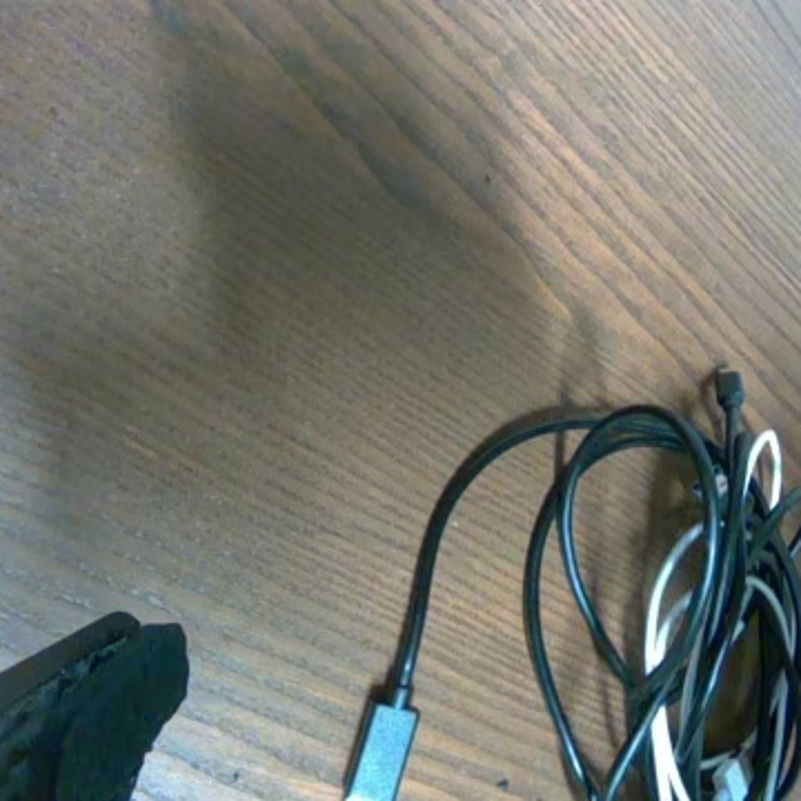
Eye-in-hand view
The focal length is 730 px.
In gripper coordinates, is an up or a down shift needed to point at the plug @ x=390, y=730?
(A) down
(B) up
A
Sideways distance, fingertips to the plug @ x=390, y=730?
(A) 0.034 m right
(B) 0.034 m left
B
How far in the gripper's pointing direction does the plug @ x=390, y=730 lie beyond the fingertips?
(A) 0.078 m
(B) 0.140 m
A
